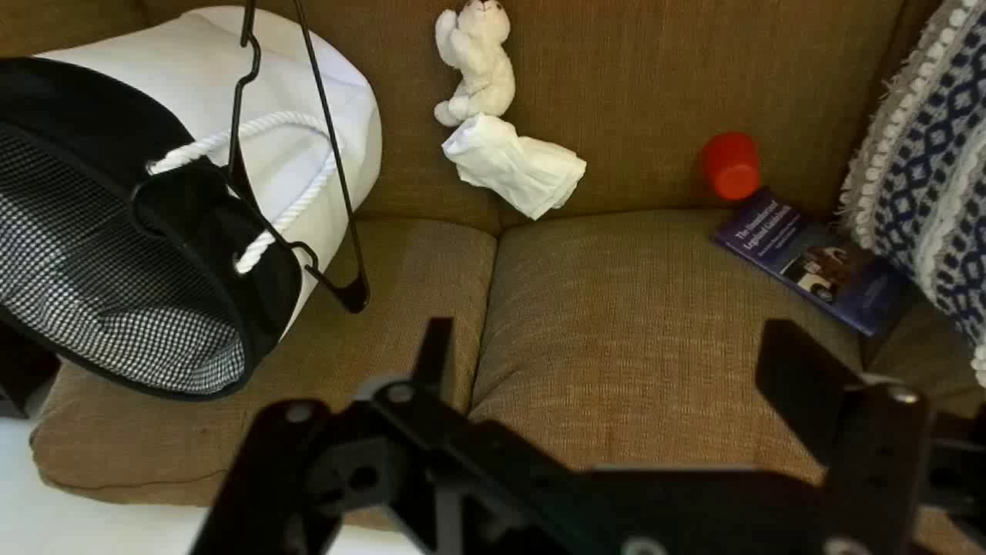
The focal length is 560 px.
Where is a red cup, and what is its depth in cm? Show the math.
Position in the image: (731, 164)
Opposite edges: (724, 133), (736, 201)
Size in pixels = sqrt((736 - 724)**2 + (201 - 133)**2) = 69 px
True size ~ 10.1 cm
Distance = focal length * true size / size in pixels = 560 * 10.1 / 69 = 82.0 cm
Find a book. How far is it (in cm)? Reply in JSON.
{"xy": [817, 258], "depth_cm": 77.0}
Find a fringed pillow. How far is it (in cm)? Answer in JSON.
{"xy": [924, 155], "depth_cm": 64.9}
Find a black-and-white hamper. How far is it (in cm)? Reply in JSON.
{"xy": [196, 216], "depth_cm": 55.0}
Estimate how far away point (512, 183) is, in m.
0.872
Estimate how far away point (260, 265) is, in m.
0.611
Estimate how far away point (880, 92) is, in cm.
73.9
